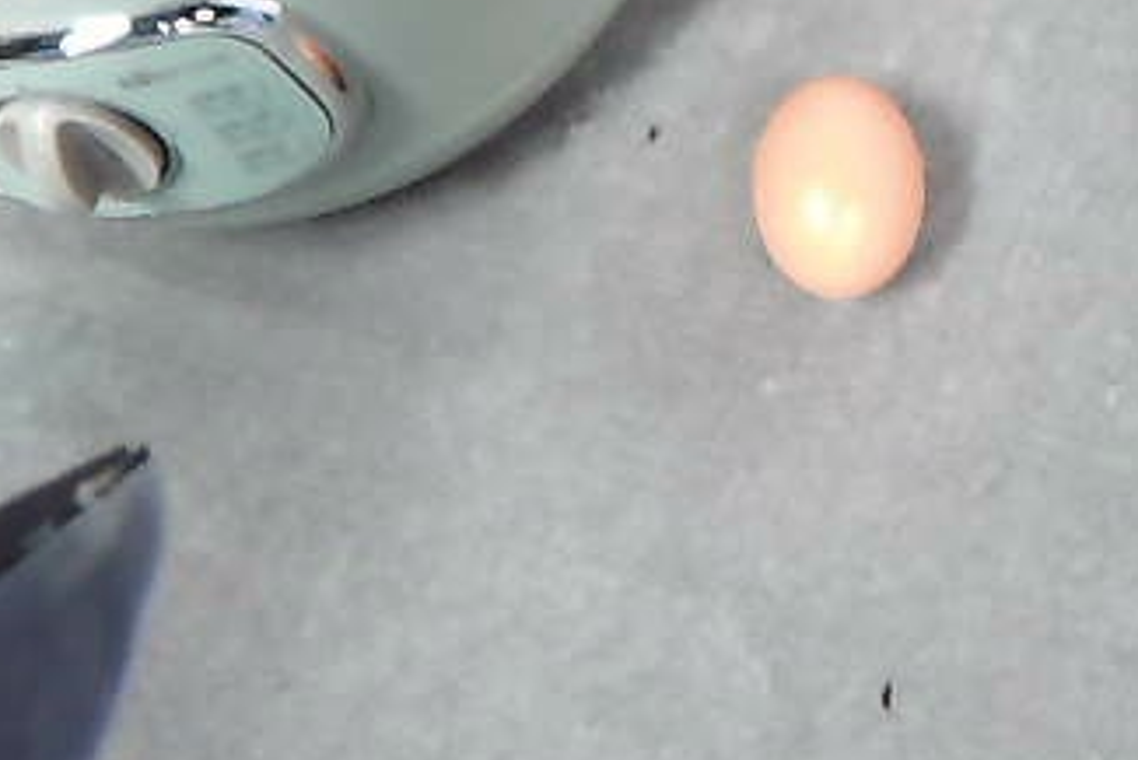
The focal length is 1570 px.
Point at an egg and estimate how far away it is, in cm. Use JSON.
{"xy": [838, 173], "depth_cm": 37.7}
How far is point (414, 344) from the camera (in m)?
0.424
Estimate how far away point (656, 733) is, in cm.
36.4
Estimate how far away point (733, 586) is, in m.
0.376
